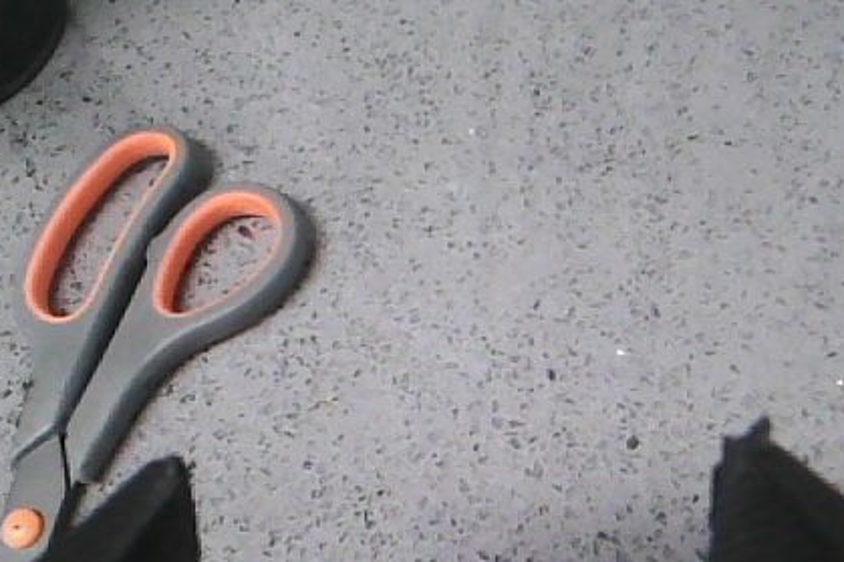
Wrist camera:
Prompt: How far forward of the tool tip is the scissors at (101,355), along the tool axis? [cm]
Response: 14.2

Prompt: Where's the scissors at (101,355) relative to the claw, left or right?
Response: left

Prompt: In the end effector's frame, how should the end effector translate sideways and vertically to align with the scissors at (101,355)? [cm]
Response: 9.5 to the left, 4.8 down

